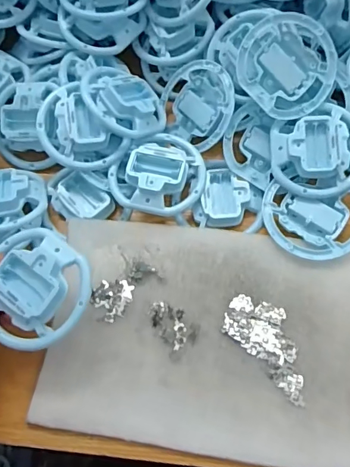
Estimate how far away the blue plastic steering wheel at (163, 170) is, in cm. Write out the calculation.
Opposite edges: (107, 175), (206, 175)
Real size ≈ 10.8 cm
Apparent size = 206 - 107 = 99 px
Focal length ≈ 450 px
Distance from the camera = focal length * real size / apparent size = 450 * 10.8 / 99 = 49.1 cm
